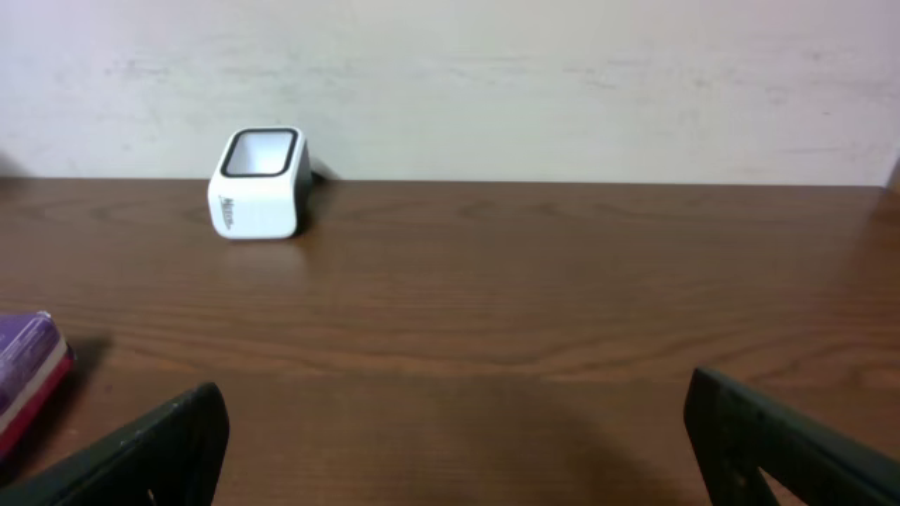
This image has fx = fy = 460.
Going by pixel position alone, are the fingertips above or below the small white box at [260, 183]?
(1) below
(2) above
(1)

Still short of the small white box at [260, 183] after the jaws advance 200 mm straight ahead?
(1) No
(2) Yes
(2)

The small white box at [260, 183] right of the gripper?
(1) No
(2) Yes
(1)

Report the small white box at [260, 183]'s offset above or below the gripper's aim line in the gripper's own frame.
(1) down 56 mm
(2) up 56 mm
(1)

